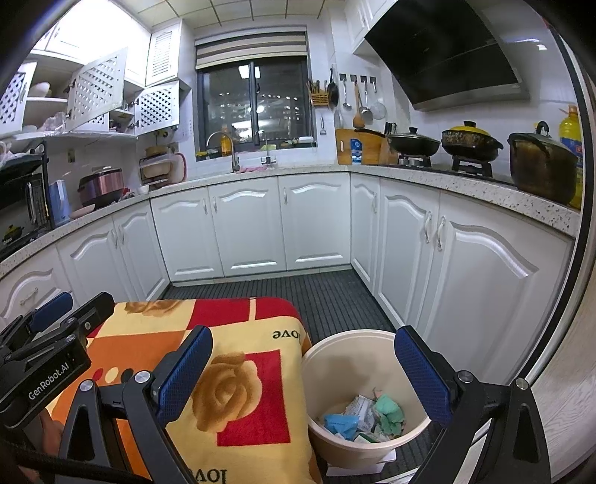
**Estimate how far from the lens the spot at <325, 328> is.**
It's roughly 3.7 ft from the lens.

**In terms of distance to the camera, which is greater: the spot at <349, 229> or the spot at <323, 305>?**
The spot at <349, 229> is deeper.

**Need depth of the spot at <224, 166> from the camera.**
About 5.8 ft from the camera.

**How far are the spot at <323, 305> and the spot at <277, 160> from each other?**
About 4.1 ft apart.

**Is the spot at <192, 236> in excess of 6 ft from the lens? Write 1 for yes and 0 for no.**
0

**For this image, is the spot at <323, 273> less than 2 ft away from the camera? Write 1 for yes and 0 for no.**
0

